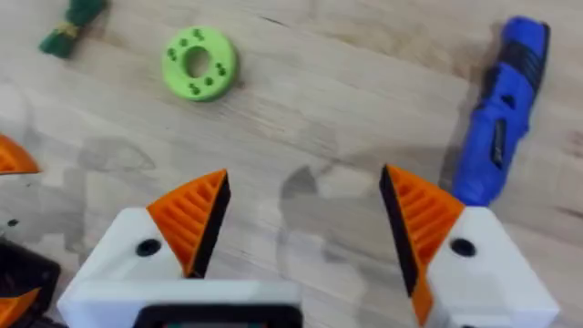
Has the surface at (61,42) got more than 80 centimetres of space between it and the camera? No.
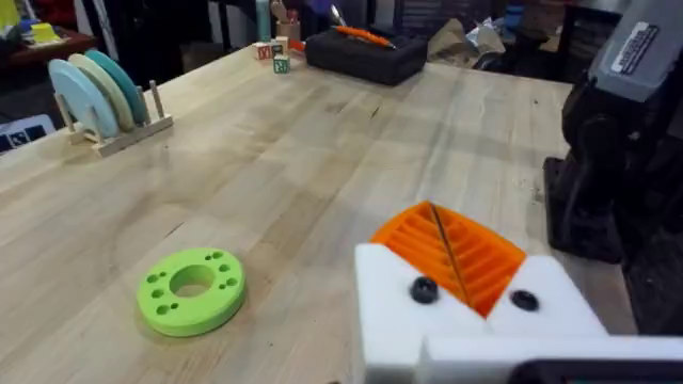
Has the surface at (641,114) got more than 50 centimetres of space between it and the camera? No.
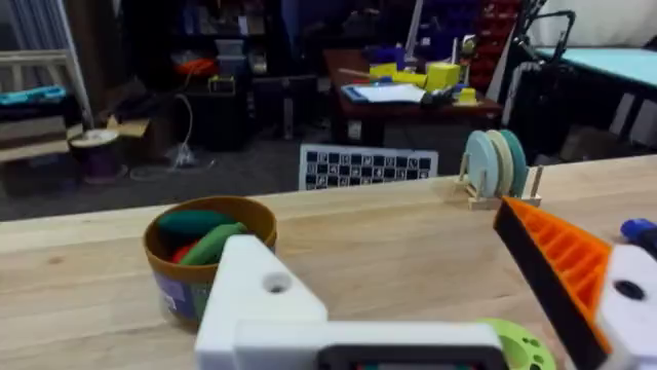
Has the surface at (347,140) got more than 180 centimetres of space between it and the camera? Yes.
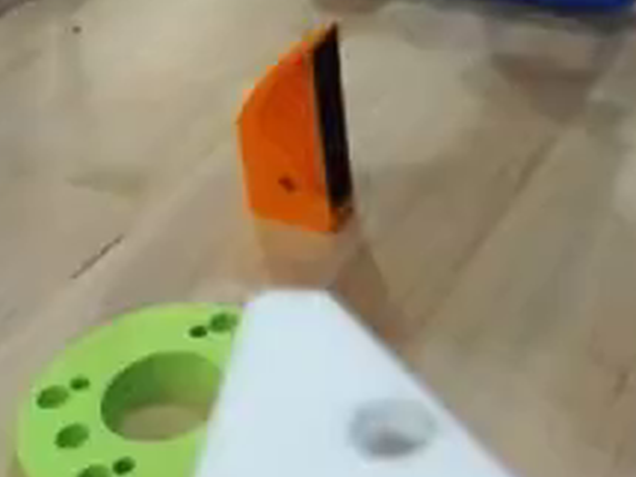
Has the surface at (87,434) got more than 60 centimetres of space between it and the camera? No.
